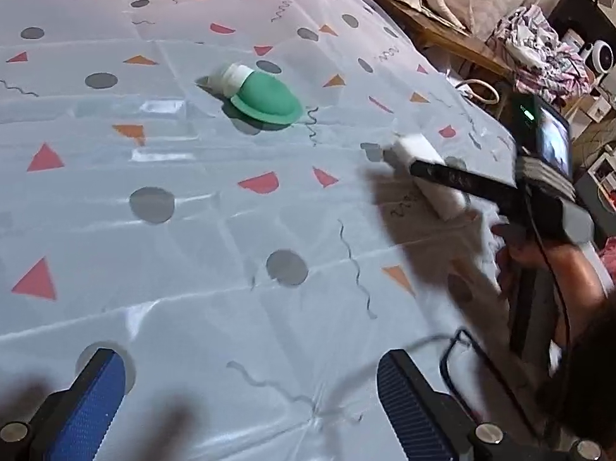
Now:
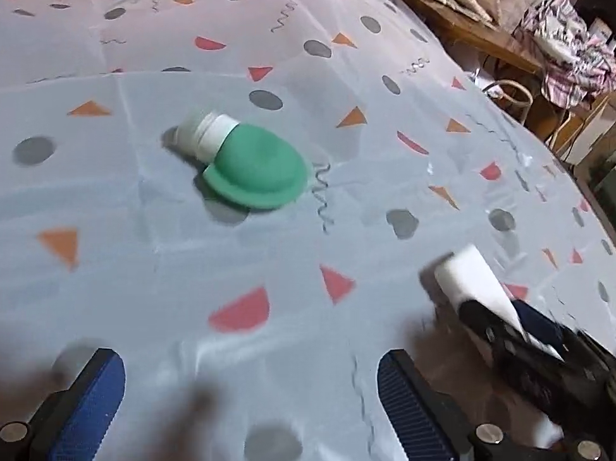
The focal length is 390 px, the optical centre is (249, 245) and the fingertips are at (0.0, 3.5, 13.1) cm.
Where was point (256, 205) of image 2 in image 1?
[268, 121]
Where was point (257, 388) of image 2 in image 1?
[273, 228]
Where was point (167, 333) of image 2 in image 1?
[209, 188]
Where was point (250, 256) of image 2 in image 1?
[263, 152]
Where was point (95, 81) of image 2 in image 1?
[140, 44]
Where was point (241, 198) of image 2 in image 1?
[257, 116]
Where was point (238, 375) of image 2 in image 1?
[260, 218]
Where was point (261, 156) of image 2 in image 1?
[271, 90]
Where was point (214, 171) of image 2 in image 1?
[237, 99]
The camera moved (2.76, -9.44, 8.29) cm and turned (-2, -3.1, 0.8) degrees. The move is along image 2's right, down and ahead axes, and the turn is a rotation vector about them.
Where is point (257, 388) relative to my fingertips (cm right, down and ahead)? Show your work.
In image 1: (273, 228)
Lens distortion: small
Without the rotation = (273, 228) rotated by (2, 3.1, -0.8) degrees = (294, 214)
Shift in y = 214 − 388 = -174 px
Pixels from centre = 214 − 245 = -31 px
Depth = (focal length × move down − pixels from centre × move ahead) / shift = (390 × (-9.44) − (-31) × 8.29) / (-174) = (-3681.6 − (-256.99)) / (-174) = -3424.61 / (-174) = 19.7 cm
Right of the camera ≈ 0.4 cm
Down from the camera ≈ 7.6 cm
From the fingertips = (right, down, depth) − fingertips = (0.4, 7.6, 19.7) − (0.0, 3.5, 13.1) = (0.4, 4.1, 6.6) cm
Between the fingers? no
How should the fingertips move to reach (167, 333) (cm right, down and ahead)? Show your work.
In image 1: (209, 188)
Lens distortion: small
Without the rotation = (209, 188) rotated by (2, 3.1, -0.8) degrees = (229, 175)
Shift in y = 175 − 333 = -158 px
Pixels from centre = 175 − 245 = -70 px
Depth = (focal length × move down − pixels from centre × move ahead) / shift = (390 × (-9.44) − (-70) × 8.29) / (-158) = (-3681.6 − (-580.3)) / (-158) = -3101.3 / (-158) = 19.6 cm
Right of the camera ≈ -4.3 cm
Down from the camera ≈ 4.6 cm
From the fingertips = (right, down, depth) − fingertips = (-4.3, 4.6, 19.6) − (0.0, 3.5, 13.1) = (-4.3, 1.1, 6.5) cm
Between the fingers? no
